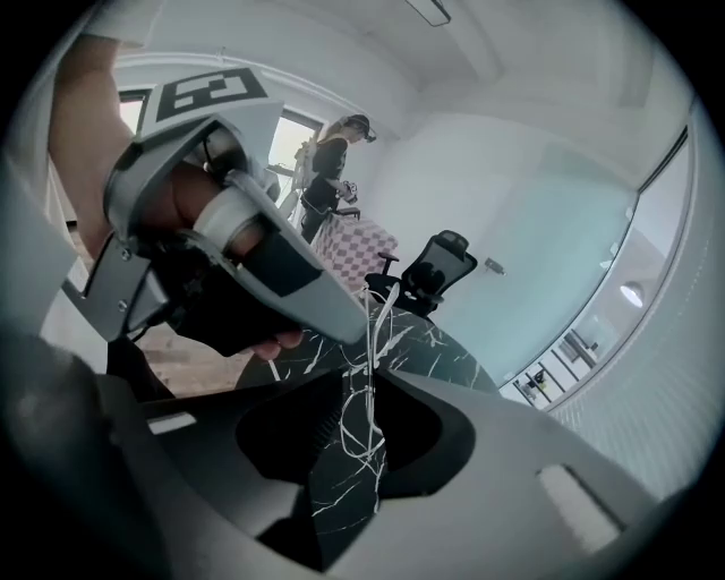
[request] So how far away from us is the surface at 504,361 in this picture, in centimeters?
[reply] The depth is 124.8 cm.
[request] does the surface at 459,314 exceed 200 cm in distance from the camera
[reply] No.
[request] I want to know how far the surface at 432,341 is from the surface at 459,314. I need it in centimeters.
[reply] Around 127.4 cm.
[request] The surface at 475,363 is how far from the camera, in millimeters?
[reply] Roughly 568 mm from the viewpoint.
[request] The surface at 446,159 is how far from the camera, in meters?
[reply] 1.652 m, roughly.
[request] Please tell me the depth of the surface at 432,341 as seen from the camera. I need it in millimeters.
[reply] 590 mm, roughly.
